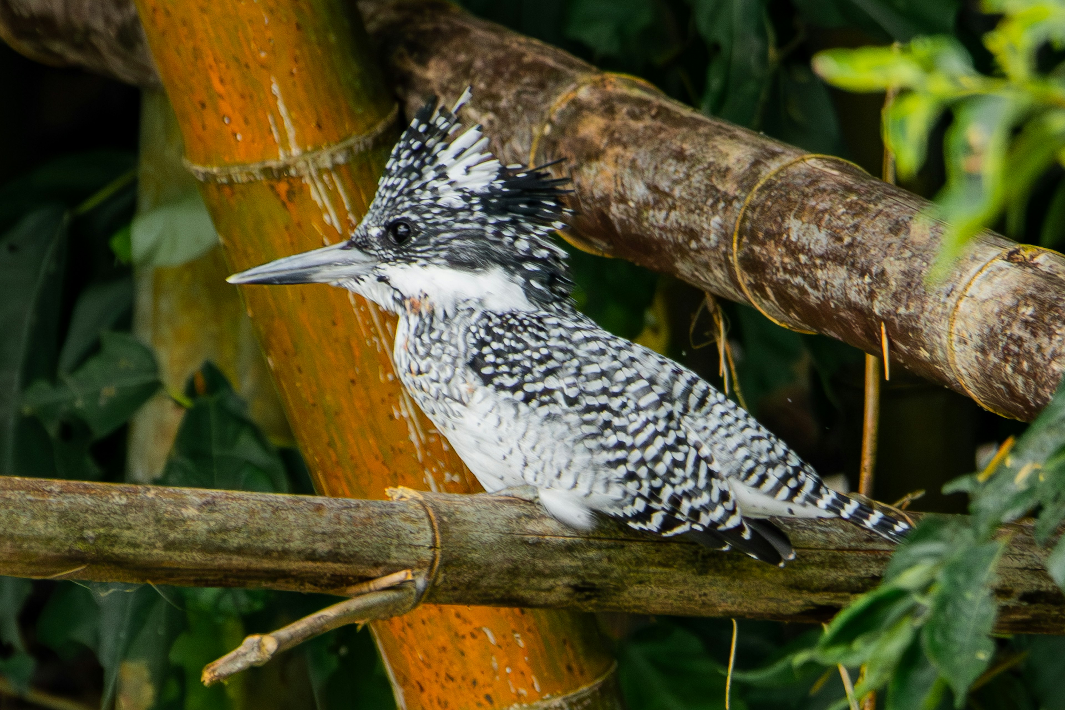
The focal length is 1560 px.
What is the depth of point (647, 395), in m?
0.865
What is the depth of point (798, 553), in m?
0.848
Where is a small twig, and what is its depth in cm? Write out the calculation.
Position in the image: (311, 629)
Endpoints: (200, 678), (413, 586)
Apparent size = sqrt((413 - 200)^2 + (678 - 586)^2) = 232 px
True size: about 10.4 cm
Depth = focal length * true size / apparent size = 1560 * 10.4 / 232 = 69.9 cm
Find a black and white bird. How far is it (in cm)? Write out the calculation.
Position in the image: (549, 361)
Endpoints: (373, 207), (788, 558)
Apparent size = sqrt((788 - 373)^2 + (558 - 207)^2) = 544 px
True size: about 30.6 cm
Depth = focal length * true size / apparent size = 1560 * 30.6 / 544 = 87.8 cm
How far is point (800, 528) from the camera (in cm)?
85.9
